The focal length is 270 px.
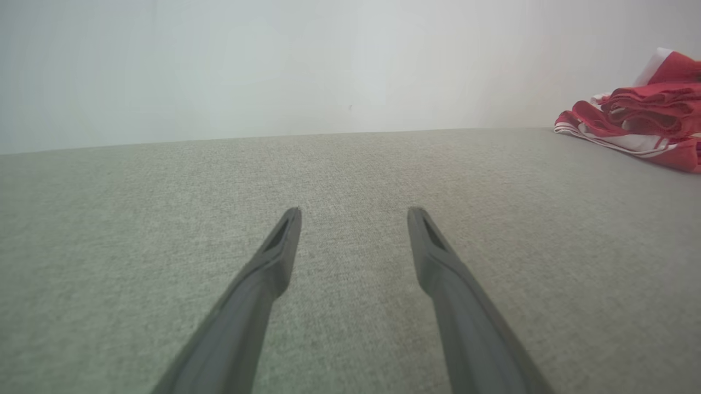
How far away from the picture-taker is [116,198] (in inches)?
6.04

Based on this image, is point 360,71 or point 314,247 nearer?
point 314,247

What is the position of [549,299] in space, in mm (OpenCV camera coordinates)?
(94, 43, 122)

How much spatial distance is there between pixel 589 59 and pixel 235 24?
79.1 cm

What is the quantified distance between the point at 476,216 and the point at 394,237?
0.204ft

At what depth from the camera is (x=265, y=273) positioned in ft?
0.25

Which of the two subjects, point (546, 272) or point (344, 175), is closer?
point (546, 272)

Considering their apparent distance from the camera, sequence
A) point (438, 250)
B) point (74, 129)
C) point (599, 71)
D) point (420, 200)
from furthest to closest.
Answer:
point (599, 71)
point (74, 129)
point (420, 200)
point (438, 250)

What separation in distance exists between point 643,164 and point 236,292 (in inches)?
18.12

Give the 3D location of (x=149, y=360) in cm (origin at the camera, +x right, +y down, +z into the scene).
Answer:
(-6.8, 5.1, 8.6)

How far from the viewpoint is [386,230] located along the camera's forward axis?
0.15 metres

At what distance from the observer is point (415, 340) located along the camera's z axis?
0.10 m

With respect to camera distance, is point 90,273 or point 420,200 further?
point 420,200

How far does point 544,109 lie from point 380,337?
0.79m

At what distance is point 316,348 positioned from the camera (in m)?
0.10

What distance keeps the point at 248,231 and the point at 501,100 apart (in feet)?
2.13

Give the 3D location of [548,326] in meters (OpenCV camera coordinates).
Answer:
(0.085, 0.051, 0.111)

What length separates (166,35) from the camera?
33.7 centimetres

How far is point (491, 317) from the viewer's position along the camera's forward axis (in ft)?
0.21

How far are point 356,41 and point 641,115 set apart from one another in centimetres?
42.9

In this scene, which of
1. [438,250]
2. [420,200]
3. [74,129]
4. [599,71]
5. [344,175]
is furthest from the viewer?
[599,71]

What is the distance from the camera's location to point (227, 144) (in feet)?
0.77

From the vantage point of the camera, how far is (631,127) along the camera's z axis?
36.2 cm
